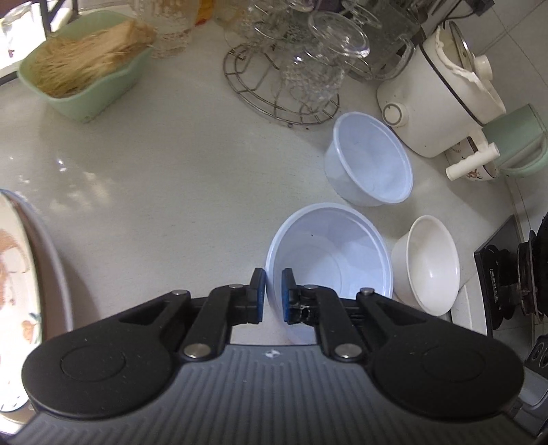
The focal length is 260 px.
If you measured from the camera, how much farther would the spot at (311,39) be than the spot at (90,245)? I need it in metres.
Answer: 0.029 meters
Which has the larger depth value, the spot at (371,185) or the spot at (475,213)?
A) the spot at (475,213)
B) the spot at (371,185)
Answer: A
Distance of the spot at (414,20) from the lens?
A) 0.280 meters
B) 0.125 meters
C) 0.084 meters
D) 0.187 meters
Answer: A
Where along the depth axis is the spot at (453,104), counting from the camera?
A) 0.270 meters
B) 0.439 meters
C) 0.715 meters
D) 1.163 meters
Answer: A
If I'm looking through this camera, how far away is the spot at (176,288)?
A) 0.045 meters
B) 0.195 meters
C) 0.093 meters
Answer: B
